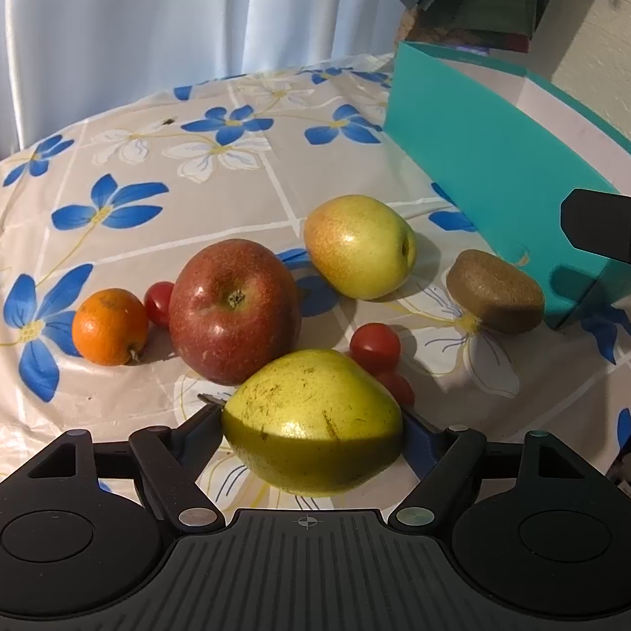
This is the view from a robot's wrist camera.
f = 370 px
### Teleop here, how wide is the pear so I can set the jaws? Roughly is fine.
Approximately 5 centimetres.

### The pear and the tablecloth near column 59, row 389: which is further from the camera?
The tablecloth.

